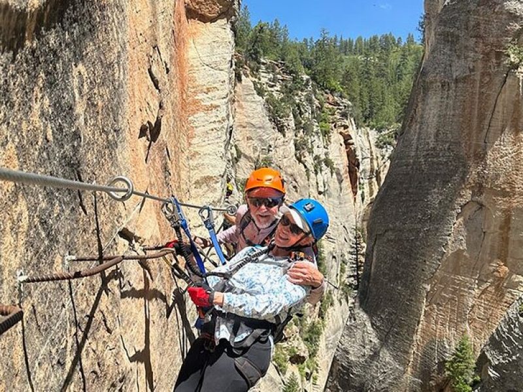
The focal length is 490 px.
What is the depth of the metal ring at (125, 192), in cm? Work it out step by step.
Opposite edges: (106, 192), (133, 192)
Physical size ≈ 12.6 cm
Apparent size = 133 - 106 = 27 px
Distance = focal length * physical size / apparent size = 490 * 12.6 / 27 = 228.7 cm
